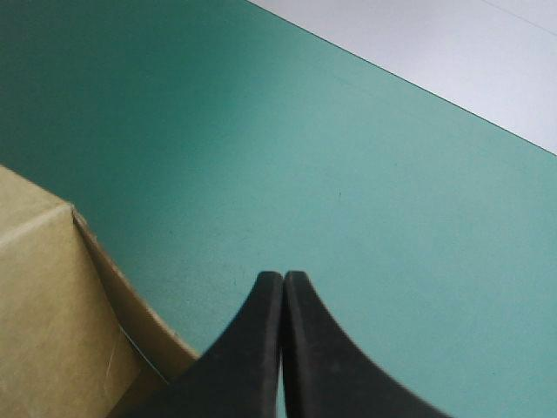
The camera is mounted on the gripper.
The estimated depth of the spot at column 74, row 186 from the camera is 18 in.
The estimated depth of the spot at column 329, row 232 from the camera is 19 in.
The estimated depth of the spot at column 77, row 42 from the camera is 21 in.
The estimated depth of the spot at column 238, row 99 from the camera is 21 in.
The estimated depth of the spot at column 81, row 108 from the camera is 19 in.
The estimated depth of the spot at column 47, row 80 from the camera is 20 in.
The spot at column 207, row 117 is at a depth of 20 in.
